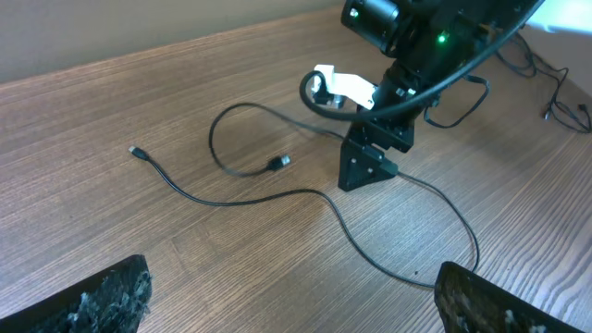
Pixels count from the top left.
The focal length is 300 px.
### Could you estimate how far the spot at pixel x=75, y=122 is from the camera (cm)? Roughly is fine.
37

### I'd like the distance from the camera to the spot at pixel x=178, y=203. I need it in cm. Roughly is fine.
35

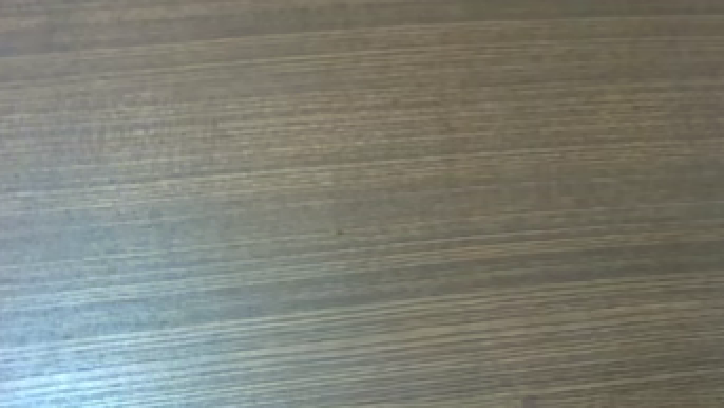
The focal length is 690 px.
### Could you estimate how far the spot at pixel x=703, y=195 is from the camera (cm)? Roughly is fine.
30

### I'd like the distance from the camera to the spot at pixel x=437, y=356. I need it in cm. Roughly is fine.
28

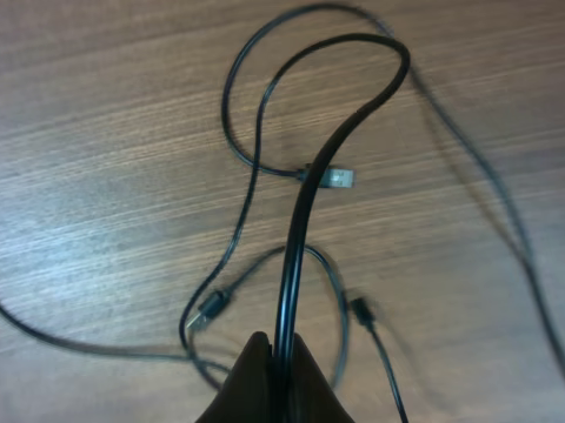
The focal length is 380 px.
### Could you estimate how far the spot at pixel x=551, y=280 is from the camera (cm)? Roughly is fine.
24

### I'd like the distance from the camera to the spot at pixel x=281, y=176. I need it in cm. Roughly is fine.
25

